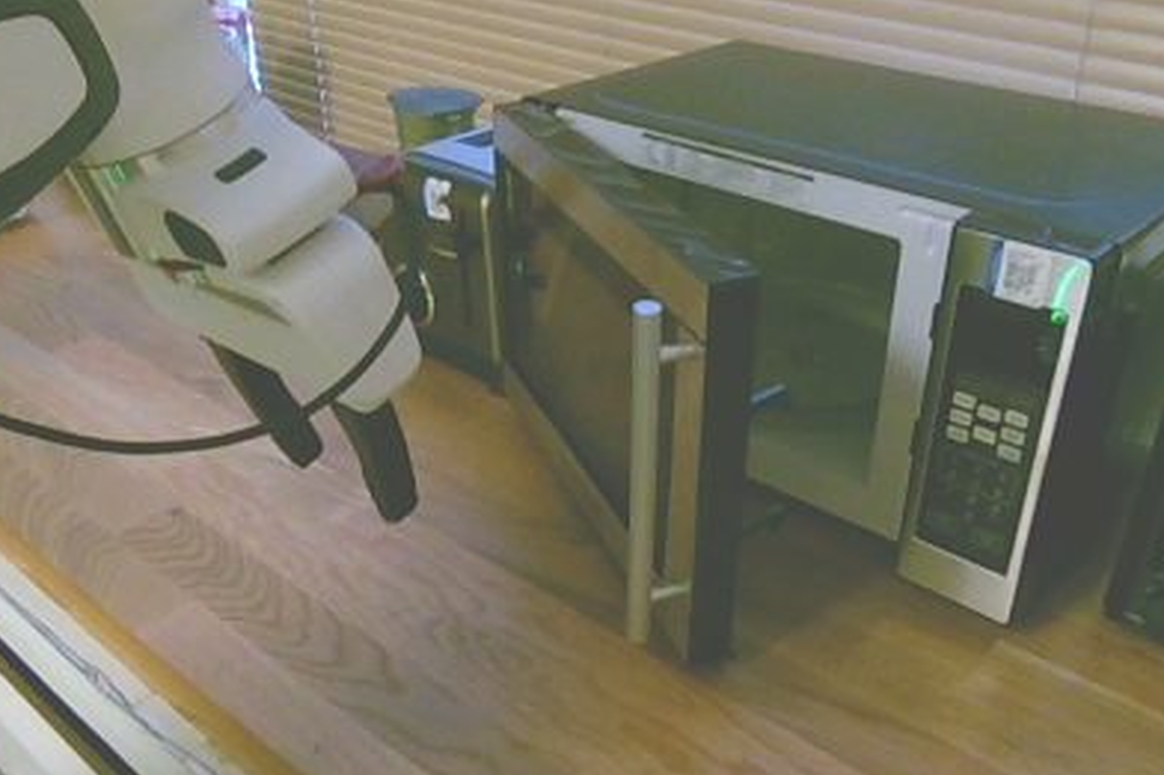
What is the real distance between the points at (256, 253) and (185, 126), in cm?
6.2
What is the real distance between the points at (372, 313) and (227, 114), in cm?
9.9
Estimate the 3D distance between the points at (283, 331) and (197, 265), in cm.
4.8
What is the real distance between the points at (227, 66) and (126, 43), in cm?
4.6
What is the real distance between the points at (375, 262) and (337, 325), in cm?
3.1
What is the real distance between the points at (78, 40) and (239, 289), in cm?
13.4
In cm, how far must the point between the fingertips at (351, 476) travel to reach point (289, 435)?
4.4
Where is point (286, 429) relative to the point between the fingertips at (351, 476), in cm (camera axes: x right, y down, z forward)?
-3.7, -2.5, 0.9
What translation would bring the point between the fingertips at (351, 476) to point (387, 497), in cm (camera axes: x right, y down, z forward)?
2.6, 0.8, -4.5
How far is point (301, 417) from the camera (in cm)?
64.0
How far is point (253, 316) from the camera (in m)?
0.518
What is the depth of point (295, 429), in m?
0.639
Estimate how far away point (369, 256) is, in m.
0.479
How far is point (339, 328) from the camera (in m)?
0.474
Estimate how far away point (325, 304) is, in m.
0.468
